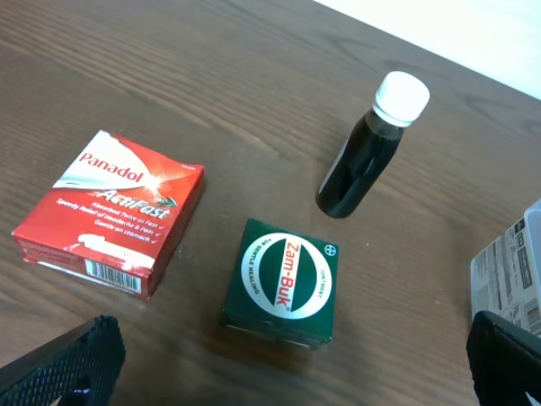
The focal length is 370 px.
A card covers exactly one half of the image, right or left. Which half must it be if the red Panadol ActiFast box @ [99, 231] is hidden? left
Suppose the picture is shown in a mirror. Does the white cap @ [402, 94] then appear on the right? no
